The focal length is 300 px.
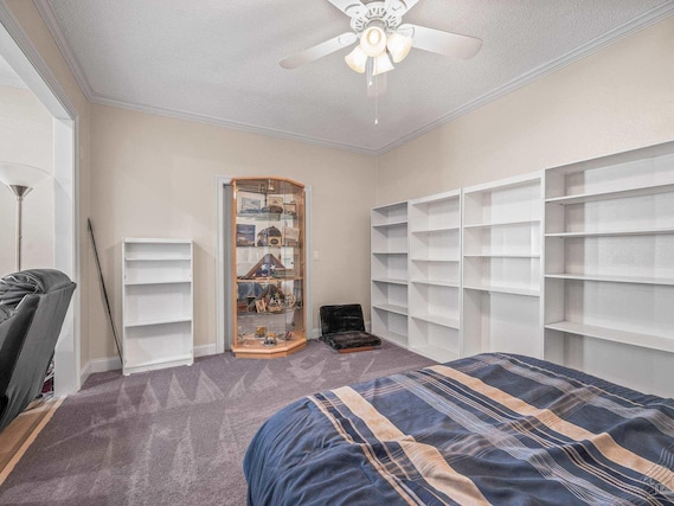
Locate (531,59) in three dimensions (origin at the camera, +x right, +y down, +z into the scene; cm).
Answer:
(159, -158, 252)

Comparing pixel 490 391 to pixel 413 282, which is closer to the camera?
pixel 490 391

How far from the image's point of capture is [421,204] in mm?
3705

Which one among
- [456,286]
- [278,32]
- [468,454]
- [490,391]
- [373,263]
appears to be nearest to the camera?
[468,454]

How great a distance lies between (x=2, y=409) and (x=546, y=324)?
3.36 metres

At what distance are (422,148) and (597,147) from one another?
6.13 feet

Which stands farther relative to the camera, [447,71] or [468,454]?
[447,71]

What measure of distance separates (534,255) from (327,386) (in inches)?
82.4

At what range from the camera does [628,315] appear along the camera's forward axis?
221cm

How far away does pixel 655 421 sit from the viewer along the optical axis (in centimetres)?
110

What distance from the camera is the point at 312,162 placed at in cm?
419

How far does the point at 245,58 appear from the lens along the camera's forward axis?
2463 millimetres

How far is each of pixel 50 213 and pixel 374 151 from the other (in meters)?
3.92

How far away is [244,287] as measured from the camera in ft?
11.8

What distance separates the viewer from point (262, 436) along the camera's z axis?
1.15 m

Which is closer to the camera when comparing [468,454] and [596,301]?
[468,454]

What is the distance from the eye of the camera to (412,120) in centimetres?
361

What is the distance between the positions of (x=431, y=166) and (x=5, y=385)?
13.1 ft

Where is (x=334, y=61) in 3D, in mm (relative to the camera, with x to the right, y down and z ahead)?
(-23, -1597, 2537)

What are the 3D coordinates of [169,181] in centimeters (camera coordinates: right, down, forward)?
(-185, -79, 334)

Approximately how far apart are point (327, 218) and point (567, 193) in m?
2.69

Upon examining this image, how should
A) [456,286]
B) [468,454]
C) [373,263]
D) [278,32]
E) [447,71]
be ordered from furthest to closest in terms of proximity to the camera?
1. [373,263]
2. [456,286]
3. [447,71]
4. [278,32]
5. [468,454]

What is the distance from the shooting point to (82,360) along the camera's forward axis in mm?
2744
